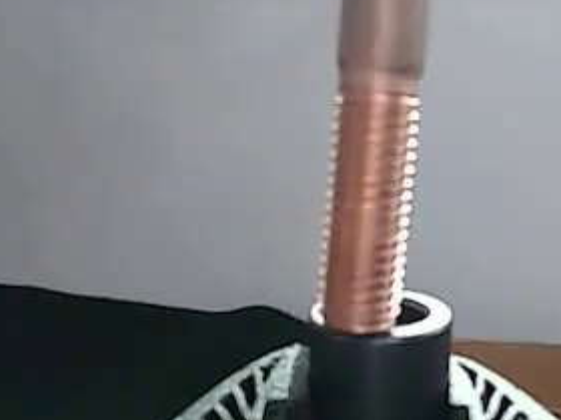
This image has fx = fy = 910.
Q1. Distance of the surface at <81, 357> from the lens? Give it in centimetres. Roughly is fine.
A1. about 56 cm

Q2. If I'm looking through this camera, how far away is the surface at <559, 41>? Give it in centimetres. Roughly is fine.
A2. about 44 cm

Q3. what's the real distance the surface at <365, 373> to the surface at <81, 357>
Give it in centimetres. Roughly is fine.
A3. about 47 cm

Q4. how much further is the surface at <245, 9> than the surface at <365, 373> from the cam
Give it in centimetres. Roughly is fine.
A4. about 39 cm

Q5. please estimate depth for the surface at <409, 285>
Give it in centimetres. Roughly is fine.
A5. about 52 cm

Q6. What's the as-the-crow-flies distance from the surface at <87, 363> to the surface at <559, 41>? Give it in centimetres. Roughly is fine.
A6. about 33 cm

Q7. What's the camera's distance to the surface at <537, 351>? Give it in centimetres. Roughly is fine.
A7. about 43 cm

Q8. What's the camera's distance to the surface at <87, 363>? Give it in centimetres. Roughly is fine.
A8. about 56 cm

